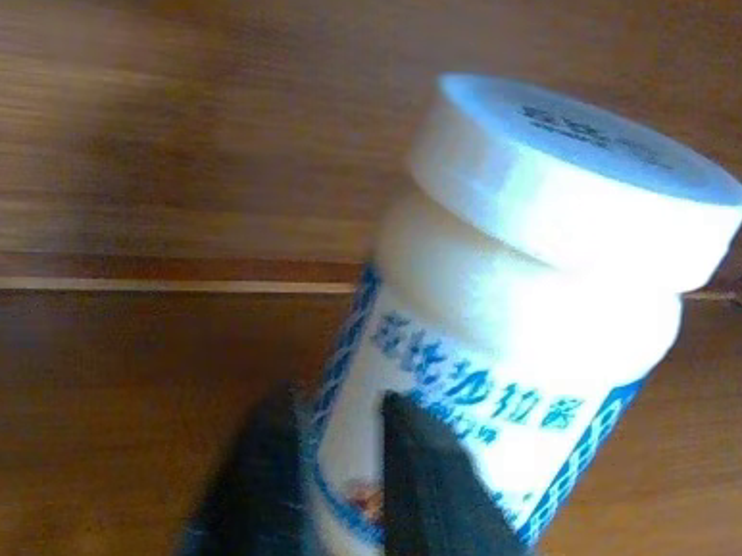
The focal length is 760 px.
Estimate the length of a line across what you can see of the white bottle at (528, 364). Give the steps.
Actual size ≈ 5.2 cm
Edges: (356, 294), (625, 404)
Apparent size = √((625 − 356)² + (404 − 294)²) = 291 px
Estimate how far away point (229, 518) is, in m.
0.084
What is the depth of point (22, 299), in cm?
22.4
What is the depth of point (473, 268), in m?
0.123
